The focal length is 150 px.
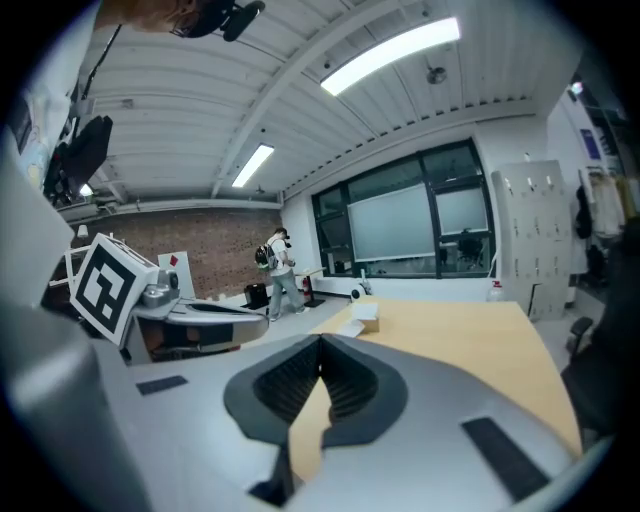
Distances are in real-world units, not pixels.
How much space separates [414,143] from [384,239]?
5.598ft

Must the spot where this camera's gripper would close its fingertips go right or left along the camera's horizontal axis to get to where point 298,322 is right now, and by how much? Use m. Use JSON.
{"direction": "left", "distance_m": 0.377}

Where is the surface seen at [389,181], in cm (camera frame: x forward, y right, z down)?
(245.7, 124.0, -143.1)

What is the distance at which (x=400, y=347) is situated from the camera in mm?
478

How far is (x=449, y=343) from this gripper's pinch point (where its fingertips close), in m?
0.619

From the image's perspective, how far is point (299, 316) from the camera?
8.391 ft

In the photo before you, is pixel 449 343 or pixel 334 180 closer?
pixel 449 343

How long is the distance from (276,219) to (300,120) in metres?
2.843

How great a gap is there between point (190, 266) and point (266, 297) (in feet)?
5.850

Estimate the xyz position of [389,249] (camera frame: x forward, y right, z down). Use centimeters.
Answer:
(266.4, 125.7, -18.3)

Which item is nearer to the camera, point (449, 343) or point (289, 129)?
point (449, 343)

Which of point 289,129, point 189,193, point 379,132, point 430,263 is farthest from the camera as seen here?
point 189,193

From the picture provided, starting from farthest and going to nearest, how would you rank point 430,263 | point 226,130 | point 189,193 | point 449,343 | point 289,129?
point 189,193 > point 430,263 > point 289,129 > point 226,130 > point 449,343

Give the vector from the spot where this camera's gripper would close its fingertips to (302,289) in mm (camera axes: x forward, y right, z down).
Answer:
(3930, -522, 771)

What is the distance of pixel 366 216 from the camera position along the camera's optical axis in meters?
2.864

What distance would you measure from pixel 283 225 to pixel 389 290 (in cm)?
318.2

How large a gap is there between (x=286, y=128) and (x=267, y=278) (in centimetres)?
329.5

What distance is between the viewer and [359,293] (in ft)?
8.376

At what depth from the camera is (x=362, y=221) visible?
2.938 m

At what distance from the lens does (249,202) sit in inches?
124.65

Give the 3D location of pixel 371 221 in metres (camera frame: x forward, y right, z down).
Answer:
(2.812, 0.966, -0.738)

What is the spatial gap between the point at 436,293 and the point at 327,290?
7.413 feet

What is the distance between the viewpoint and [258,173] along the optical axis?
8.551 ft

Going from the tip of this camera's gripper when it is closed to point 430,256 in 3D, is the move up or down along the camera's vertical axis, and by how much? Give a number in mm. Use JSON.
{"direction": "up", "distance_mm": 101}

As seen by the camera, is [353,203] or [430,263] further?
[353,203]

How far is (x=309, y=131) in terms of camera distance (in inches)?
68.58

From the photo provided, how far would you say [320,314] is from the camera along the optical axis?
2.539m
